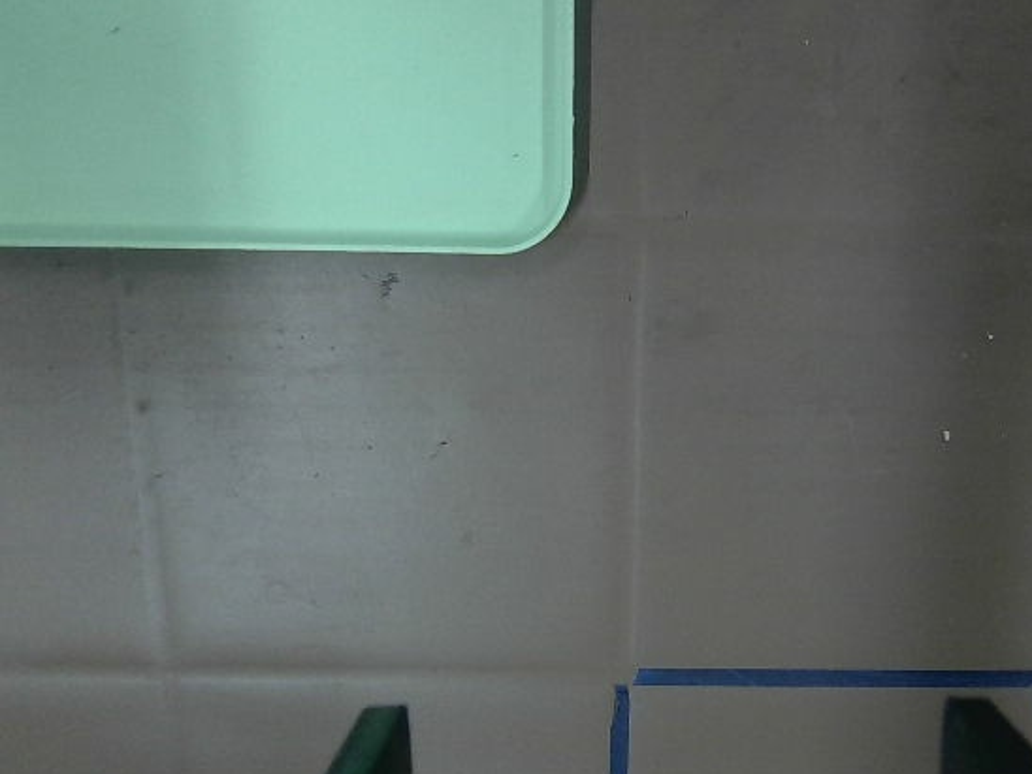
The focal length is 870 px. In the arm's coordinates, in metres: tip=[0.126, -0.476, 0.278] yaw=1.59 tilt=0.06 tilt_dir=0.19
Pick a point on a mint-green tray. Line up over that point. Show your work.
Mint-green tray: at (198, 100)
Spot straight below the gripper: (629, 436)
Error right in the image ≈ -0.193 m
Error up in the image ≈ 0.162 m
Image right, in the arm's axes = (cos(yaw), sin(yaw)) = (cos(1.59), sin(1.59)) = (-0.019, 1.000)
Image up, in the arm's axes = (-sin(yaw), cos(yaw)) = (-1.000, -0.019)
Move = error right × image right + error up × image up = -0.193 × (-0.019, 1.000) + 0.162 × (-1.000, -0.019) = (-0.158, -0.196) m
Goal = tip + move = (0.126, -0.476) + (-0.158, -0.196) = (-0.032, -0.672) m
Distance to move = √((-0.158)² + (-0.196)²) = 0.252 m
Already lined up (within 0.02 m)? 0.252 ≥ 0.02, so no
